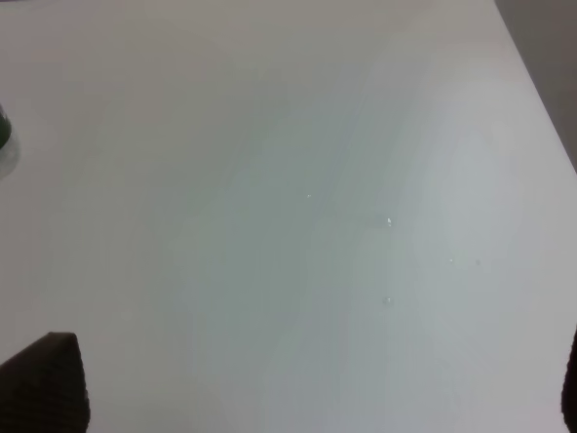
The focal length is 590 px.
(1) Please estimate the fingertips' distance from the bottle.
Solution: 40.9 cm
